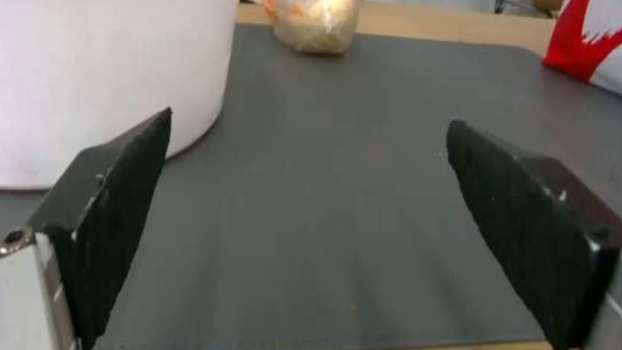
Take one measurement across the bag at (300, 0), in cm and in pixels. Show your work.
Actual size ≈ 10.4 cm
Endpoints: (262, 0), (358, 0)
Size in pixels = 358 − 262 = 96 px
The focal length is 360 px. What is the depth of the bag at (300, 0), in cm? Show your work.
Depth = focal length × actual size ÷ size in pixels = 360 × 10.4 ÷ 96 = 39.0 cm
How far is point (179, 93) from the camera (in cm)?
17.4
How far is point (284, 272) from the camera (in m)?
0.15
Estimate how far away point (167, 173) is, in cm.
18.8
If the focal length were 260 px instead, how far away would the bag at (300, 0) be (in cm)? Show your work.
Depth = focal length × actual size ÷ size in pixels = 260 × 10.4 ÷ 96 = 28.2 cm
